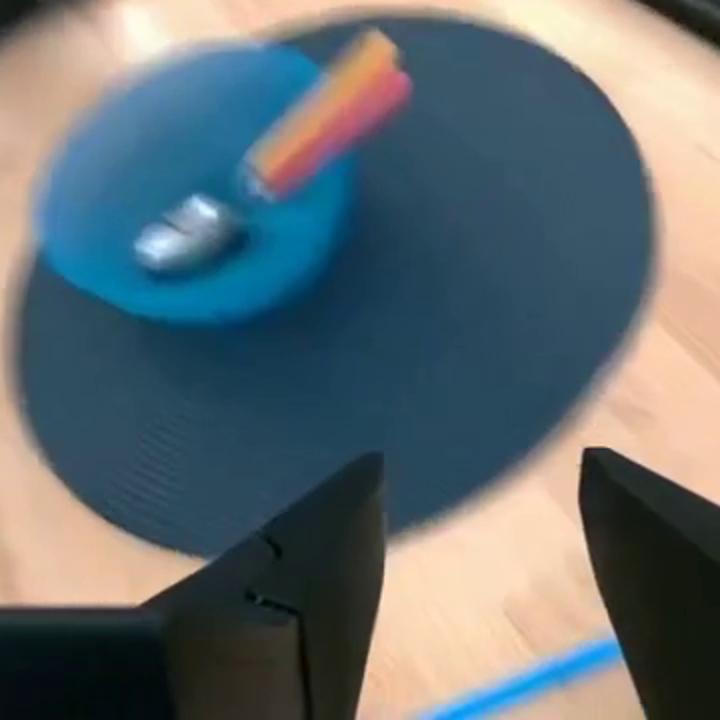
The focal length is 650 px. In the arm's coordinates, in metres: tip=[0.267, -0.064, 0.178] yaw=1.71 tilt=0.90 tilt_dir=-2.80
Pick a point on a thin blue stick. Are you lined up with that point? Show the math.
Thin blue stick: pixel (597, 657)
Where the gripper would land, going straight down: (552, 622)
Gap right in the picture ~ 0.016 m
Gap up in the picture ~ -0.013 m
Picture right, in the arm's axes = (cos(yaw), sin(yaw)) = (cos(1.71), sin(1.71)) = (-0.139, 0.990)
Picture up, in the arm's axes = (-sin(yaw), cos(yaw)) = (-0.990, -0.139)
Move = gap right * picture right + gap up * picture up = 0.016 * (-0.139, 0.990) + (-0.013) * (-0.990, -0.139) = (0.011, 0.018) m
Target = tip + move = (0.267, -0.064) + (0.011, 0.018) = (0.278, -0.046) m
Distance to move = sqrt(0.011**2 + 0.018**2) = 0.021 m
Lined up (within 0.02 m)? 0.021 >= 0.02, so no
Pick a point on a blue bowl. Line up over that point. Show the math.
Blue bowl: pixel (157, 147)
Where the gripper would land, going straight down: (552, 622)
Gap right in the picture ~ -0.204 m
Gap up in the picture ~ 0.261 m
Picture right, in the arm's axes = (cos(yaw), sin(yaw)) = (cos(1.71), sin(1.71)) = (-0.139, 0.990)
Picture up, in the arm's axes = (-sin(yaw), cos(yaw)) = (-0.990, -0.139)
Move = gap right * picture right + gap up * picture up = -0.204 * (-0.139, 0.990) + 0.261 * (-0.990, -0.139) = (-0.230, -0.238) m
Target = tip + move = (0.267, -0.064) + (-0.230, -0.238) = (0.037, -0.302) m
Distance to move = sqrt((-0.230)**2 + (-0.238)**2) = 0.331 m
Already lined up (within 0.02 m)? 0.331 >= 0.02, so no
